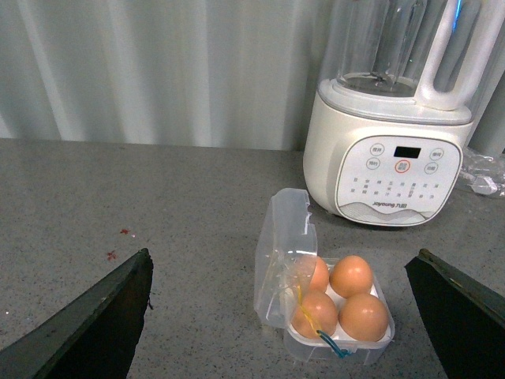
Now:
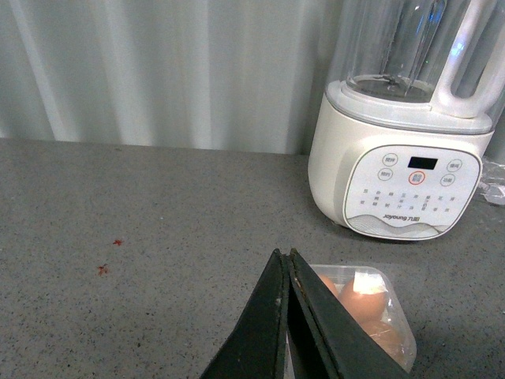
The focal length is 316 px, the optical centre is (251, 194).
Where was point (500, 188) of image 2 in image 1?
[486, 179]
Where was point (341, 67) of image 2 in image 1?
[331, 66]
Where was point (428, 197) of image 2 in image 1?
[414, 184]
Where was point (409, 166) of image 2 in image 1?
[394, 155]
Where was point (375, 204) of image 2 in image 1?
[364, 192]
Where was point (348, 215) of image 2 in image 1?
[340, 203]
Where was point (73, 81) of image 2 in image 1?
[79, 83]
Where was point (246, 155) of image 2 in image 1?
[244, 151]
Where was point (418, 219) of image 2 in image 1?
[405, 205]
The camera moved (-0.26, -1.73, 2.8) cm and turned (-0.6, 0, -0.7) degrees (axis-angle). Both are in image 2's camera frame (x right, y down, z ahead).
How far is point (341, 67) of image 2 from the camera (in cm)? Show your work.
Same point in image 1: (331, 66)
Lens distortion: small
With the camera's turn undone = (331, 66) rotated by (0.6, 0, 0.7) degrees = (333, 63)
Parallax in x = 333 - 341 = -8 px, too small to triangulate
Estimated depth ~ 44.6 cm
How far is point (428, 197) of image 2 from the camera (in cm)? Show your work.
Same point in image 1: (414, 184)
Lens distortion: small
With the camera's turn undone = (414, 184) rotated by (0.6, 0, 0.7) degrees = (414, 183)
Parallax in x = 414 - 428 = -14 px
Pixels from centre = 414 - 251 = 163 px
Depth = (focal length * move right - pixels from centre * move ahead) / parallax = (316 * (-0.26) - 163 * 2.8) / (-14) = (-82.16 - 456.4) / (-14) = -538.56 / (-14) = 38.5 cm
